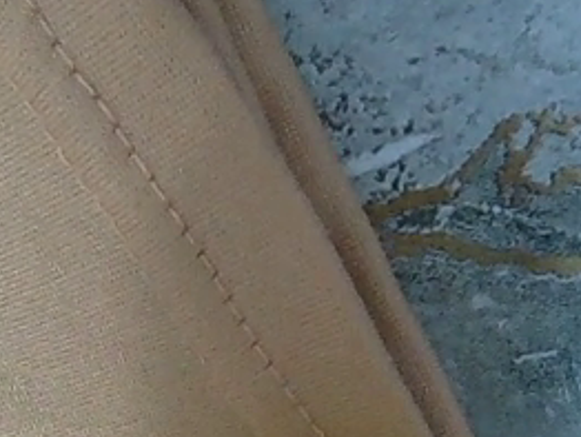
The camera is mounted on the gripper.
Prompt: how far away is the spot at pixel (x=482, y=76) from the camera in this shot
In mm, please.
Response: 77 mm.

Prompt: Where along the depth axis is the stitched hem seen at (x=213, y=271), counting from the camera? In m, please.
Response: 0.081 m.

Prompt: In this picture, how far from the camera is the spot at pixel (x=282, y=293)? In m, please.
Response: 0.081 m.

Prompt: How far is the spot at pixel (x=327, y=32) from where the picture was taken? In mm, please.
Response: 77 mm.

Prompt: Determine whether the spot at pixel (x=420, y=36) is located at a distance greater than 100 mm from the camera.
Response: Nope.

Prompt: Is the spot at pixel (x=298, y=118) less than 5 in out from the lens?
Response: Yep.

